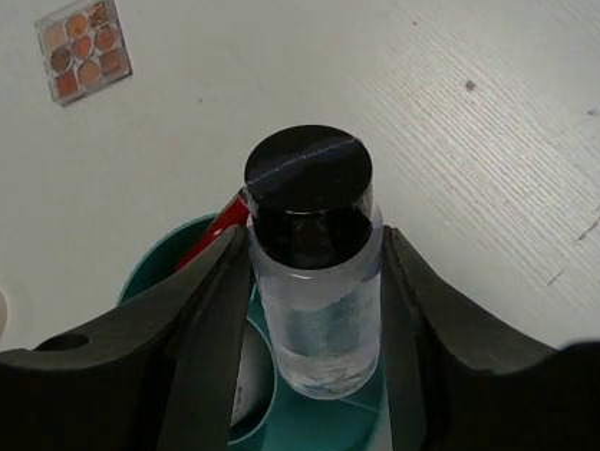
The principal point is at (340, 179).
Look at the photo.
The camera defines the axes x right, y down, z forward. What's the position of the square pinkish palette relative to it in cm?
(-19.6, -10.0, 42.8)
